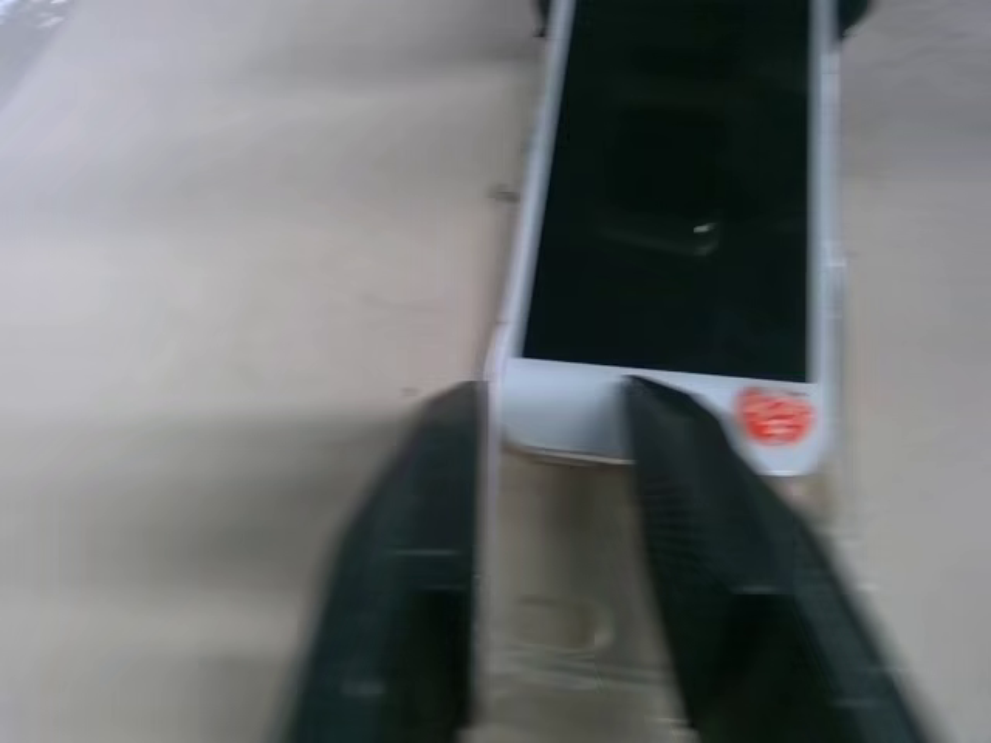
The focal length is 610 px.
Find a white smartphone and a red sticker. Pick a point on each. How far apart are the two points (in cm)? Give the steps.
White smartphone: at (678, 262), depth ~ 10.5 cm
Red sticker: at (776, 417), depth ~ 9.7 cm
Difference across the image ~ 2.9 cm
Depth difference = 10.5 - 9.7 = 0.8 cm
Distance = sqrt(difference across the image**2 + depth difference**2) = sqrt(2.9**2 + 0.8**2) = 3.0 cm
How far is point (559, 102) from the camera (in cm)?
12.5
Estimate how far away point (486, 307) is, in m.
0.122
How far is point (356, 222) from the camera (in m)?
0.134
